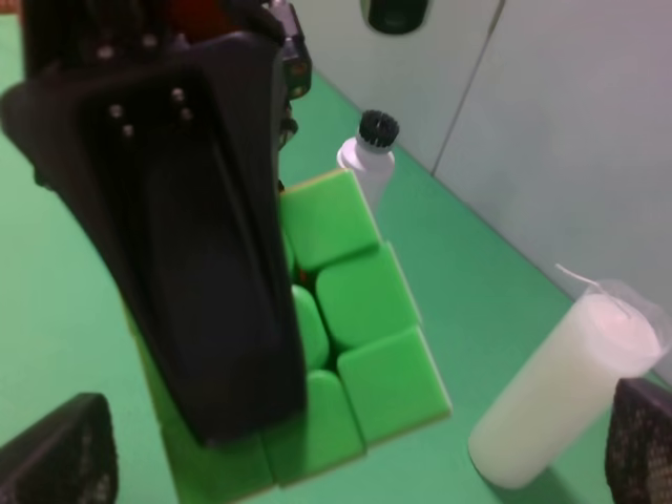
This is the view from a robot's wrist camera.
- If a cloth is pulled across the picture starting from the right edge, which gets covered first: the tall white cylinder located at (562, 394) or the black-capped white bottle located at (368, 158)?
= the tall white cylinder
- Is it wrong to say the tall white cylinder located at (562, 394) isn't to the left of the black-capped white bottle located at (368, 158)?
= no
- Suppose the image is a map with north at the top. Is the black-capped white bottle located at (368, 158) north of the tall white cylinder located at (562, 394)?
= yes
